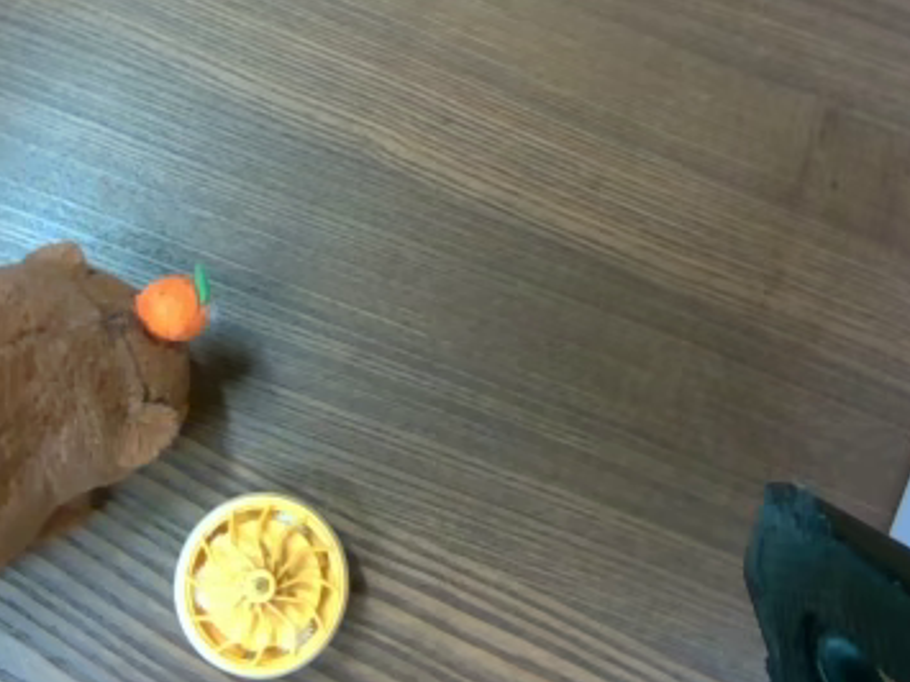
Laterally, the yellow disc located at <260, 588> lies away from the gripper tips by 27 mm to the left.
Relative to where the jaws point in the wrist view, the yellow disc located at <260, 588> is 130 mm down.
